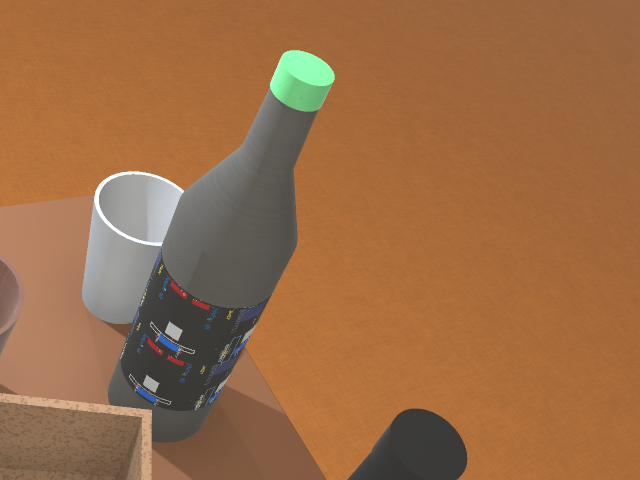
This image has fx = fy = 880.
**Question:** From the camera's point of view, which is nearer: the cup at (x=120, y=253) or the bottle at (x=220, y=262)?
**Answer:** bottle

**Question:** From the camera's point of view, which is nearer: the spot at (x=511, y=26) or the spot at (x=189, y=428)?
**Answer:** spot at (x=189, y=428)

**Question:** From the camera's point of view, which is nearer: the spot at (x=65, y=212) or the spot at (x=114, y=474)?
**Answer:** spot at (x=114, y=474)

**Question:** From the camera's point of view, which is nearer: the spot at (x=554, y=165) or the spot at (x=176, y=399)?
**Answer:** spot at (x=176, y=399)

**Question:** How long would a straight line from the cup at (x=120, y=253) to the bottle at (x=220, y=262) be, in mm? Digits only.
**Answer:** 142

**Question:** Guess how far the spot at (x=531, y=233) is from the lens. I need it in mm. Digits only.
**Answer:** 2187

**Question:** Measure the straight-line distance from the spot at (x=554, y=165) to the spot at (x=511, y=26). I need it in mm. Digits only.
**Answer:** 796

